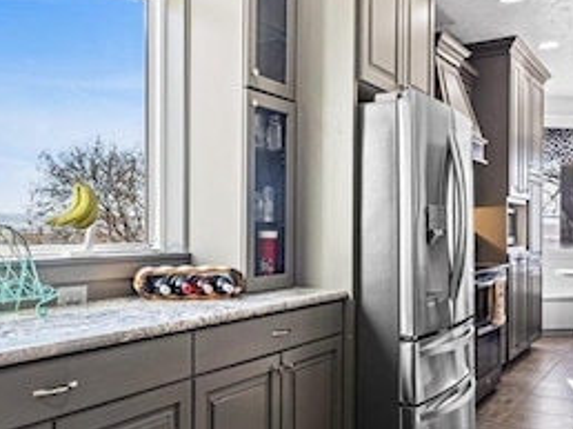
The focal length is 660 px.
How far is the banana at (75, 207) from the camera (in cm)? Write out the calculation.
Opposite edges: (47, 218), (95, 218)
True size: about 17.2 cm
Apparent size = 95 - 47 = 48 px
Distance from the camera = focal length * true size / apparent size = 660 * 17.2 / 48 = 236.5 cm
